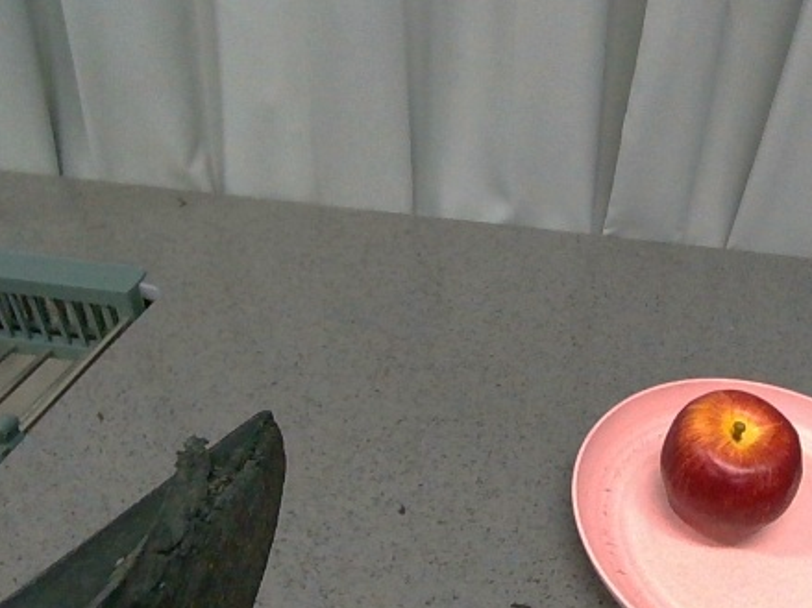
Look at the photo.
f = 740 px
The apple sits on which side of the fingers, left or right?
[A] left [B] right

B

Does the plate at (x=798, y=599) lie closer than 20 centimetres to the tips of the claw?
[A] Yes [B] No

B

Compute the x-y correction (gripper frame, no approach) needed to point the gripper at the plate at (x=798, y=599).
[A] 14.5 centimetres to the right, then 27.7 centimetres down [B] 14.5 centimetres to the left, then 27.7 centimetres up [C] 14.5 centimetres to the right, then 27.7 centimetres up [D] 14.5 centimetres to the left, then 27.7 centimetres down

A

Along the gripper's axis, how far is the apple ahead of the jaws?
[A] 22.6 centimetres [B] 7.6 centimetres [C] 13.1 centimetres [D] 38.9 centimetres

A

